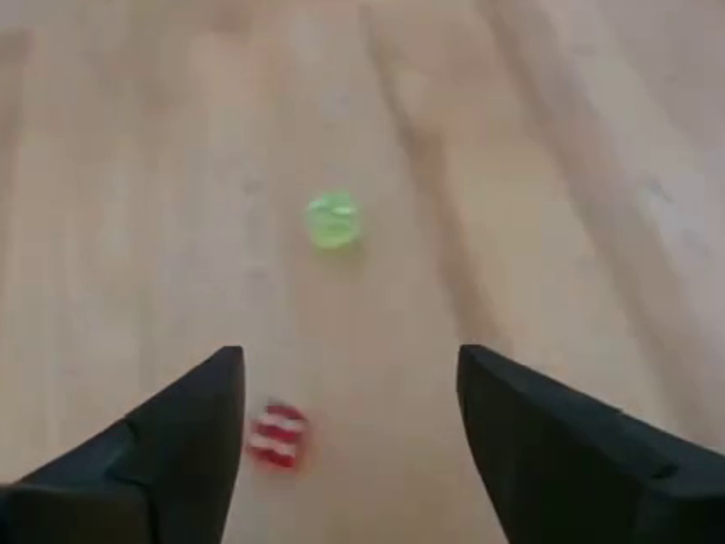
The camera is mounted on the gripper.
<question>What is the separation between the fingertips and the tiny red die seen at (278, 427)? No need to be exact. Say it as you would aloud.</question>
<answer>fifty millimetres</answer>
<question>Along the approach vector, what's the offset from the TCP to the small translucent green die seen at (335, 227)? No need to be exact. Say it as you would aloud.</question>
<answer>sixty-nine millimetres</answer>
